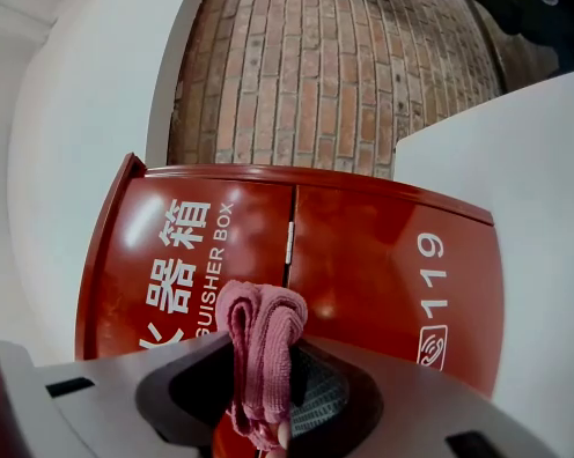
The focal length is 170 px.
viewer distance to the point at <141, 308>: 114mm
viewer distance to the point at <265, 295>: 90mm
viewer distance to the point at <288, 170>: 173mm
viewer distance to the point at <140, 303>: 115mm
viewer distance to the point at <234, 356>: 72mm
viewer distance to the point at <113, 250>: 129mm
